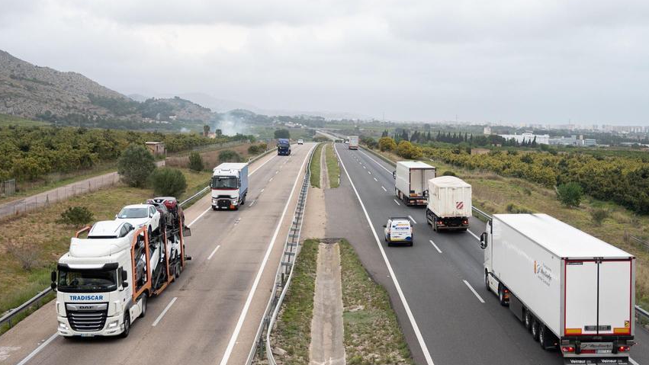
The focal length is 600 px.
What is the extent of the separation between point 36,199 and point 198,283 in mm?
28231

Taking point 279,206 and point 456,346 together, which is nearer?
point 456,346

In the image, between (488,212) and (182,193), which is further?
(182,193)

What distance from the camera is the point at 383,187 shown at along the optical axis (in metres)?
61.4

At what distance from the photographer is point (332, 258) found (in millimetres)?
31351

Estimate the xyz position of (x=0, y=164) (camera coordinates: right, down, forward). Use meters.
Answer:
(-29.13, -1.57, 54.12)

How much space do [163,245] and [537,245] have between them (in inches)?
557

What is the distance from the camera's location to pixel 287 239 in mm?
31320

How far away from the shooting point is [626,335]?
1555 centimetres

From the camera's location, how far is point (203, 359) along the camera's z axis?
662 inches

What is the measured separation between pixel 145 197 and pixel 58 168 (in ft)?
52.4

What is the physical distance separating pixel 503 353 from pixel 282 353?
6411mm

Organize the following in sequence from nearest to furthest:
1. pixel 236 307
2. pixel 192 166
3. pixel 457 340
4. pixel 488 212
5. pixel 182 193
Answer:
pixel 457 340 < pixel 236 307 < pixel 488 212 < pixel 182 193 < pixel 192 166

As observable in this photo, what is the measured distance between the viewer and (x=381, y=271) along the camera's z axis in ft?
90.1

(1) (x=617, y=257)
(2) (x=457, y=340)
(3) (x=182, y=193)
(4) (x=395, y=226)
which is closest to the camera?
(1) (x=617, y=257)

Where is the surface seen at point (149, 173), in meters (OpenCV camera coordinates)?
(-17.10, -0.89, 58.56)

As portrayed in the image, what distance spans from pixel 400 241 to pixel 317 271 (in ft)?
19.4

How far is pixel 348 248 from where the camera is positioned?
32900 mm

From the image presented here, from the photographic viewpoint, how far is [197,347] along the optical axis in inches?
702

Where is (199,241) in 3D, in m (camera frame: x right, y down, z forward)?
(-7.10, 3.38, 34.12)

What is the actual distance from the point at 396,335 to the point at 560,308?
5248 millimetres

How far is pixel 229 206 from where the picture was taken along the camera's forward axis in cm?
4510

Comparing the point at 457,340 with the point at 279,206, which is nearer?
the point at 457,340
